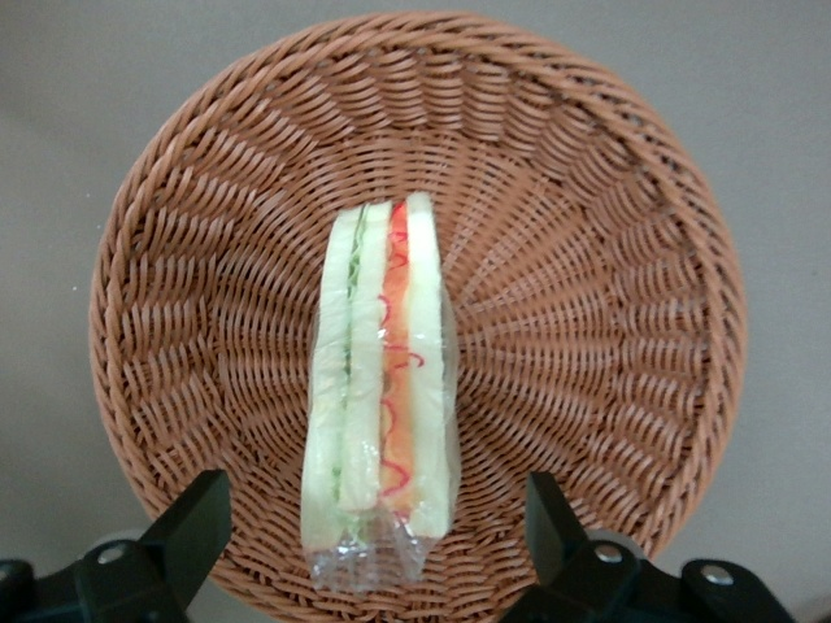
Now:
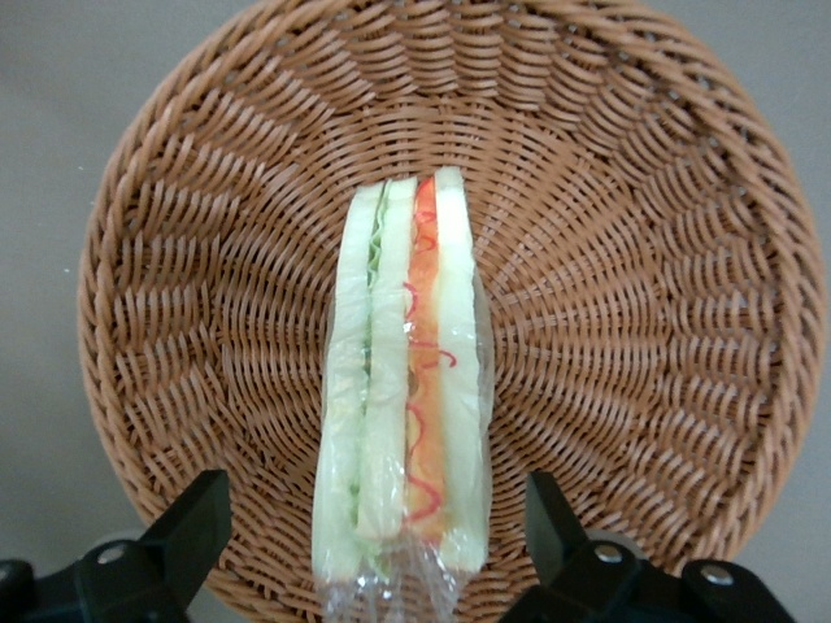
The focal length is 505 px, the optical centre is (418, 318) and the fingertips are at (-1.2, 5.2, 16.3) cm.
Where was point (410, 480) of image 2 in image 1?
[384, 462]
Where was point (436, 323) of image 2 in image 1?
[407, 330]
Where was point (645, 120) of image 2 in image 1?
[589, 150]
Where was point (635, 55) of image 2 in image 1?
[574, 97]
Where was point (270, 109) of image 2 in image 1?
[261, 143]
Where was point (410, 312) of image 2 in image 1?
[385, 320]
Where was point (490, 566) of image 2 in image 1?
[465, 552]
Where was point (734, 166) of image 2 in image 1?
[662, 191]
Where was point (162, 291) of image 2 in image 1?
[165, 306]
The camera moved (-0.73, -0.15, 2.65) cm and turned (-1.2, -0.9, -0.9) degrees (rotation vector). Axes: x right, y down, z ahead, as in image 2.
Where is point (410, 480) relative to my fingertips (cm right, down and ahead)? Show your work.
In image 1: (384, 462)
Lens distortion: small
Without the rotation = (384, 462) rotated by (1.2, 0.9, 0.9) degrees = (390, 450)
Disparity in y = 450 - 480 = -30 px
Pixels from centre = 450 - 318 = 132 px
Depth = (focal length * move down - pixels from centre * move ahead) / disparity = (505 * (-0.15) - 132 * 2.65) / (-30) = (-75.75 - 349.8) / (-30) = -425.55 / (-30) = 14.2 cm
Right of the camera = (x - centre x) * depth / focal length = (410 - 418) * 14.2 / 505 = -0.2 cm
Down from the camera = (y - centre y) * depth / focal length = (480 - 318) * 14.2 / 505 = 4.6 cm
From the fingertips = (right, down, depth) - fingertips = (-0.2, 4.6, 14.2) - (-1.2, 5.2, 16.3) = (1.0, -0.6, -2.1) cm
Is that point where the fingertips would close? maybe
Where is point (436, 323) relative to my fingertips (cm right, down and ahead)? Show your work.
In image 1: (407, 330)
Lens distortion: small
Without the rotation = (407, 330) rotated by (1.2, 0.9, 0.9) degrees = (415, 319)
Disparity in x = 415 - 436 = -21 px
Pixels from centre = 415 - 418 = -3 px
Depth = (focal length * move right - pixels from centre * move ahead) / disparity = (505 * (-0.73) - (-3) * 2.65) / (-21) = (-368.65 - (-7.95)) / (-21) = -360.7 / (-21) = 17.2 cm
Right of the camera = (x - centre x) * depth / focal length = (436 - 418) * 17.2 / 505 = 0.6 cm
Down from the camera = (y - centre y) * depth / focal length = (323 - 318) * 17.2 / 505 = 0.2 cm
From the fingertips = (right, down, depth) - fingertips = (0.6, 0.2, 17.2) - (-1.2, 5.2, 16.3) = (1.8, -5.0, 0.9) cm
Is that point where the fingertips would close? no
